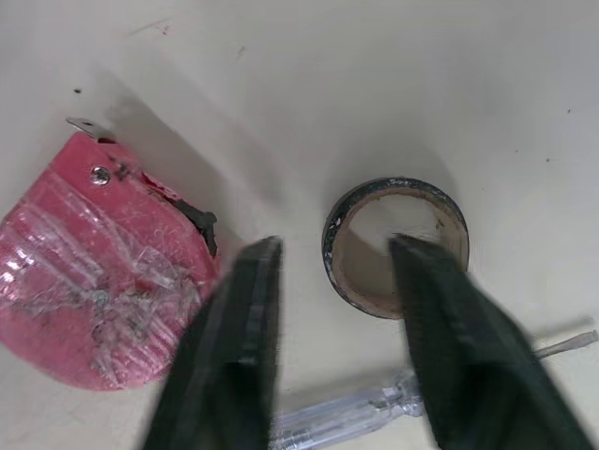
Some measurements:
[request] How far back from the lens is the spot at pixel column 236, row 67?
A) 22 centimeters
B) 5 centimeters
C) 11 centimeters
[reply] C) 11 centimeters
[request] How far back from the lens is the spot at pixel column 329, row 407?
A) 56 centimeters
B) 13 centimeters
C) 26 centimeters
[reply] B) 13 centimeters
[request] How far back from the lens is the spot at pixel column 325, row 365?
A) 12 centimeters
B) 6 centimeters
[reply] A) 12 centimeters
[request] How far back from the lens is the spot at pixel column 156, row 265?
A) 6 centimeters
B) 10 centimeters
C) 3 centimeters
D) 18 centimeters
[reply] B) 10 centimeters
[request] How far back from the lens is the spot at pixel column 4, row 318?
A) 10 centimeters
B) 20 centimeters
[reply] A) 10 centimeters
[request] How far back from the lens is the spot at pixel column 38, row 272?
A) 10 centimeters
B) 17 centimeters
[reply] A) 10 centimeters
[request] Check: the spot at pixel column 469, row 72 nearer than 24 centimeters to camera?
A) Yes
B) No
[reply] A) Yes
